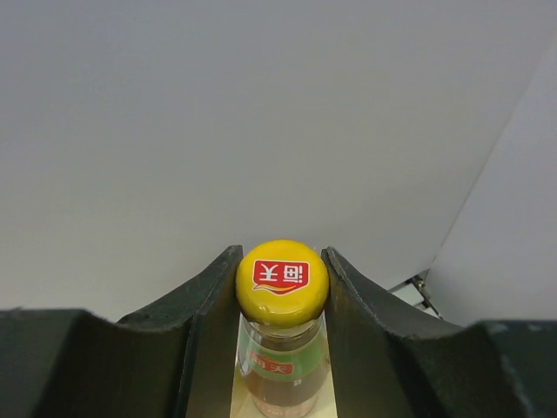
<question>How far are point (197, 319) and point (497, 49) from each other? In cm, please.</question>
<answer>19.0 centimetres</answer>
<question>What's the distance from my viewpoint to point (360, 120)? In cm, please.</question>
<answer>16.3 centimetres</answer>
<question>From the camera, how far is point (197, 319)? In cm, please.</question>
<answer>7.5 centimetres</answer>
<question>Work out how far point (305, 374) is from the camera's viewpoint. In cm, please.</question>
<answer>14.7 centimetres</answer>
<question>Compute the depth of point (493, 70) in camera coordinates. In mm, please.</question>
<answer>181 millimetres</answer>
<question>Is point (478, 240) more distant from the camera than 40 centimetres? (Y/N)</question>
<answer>N</answer>
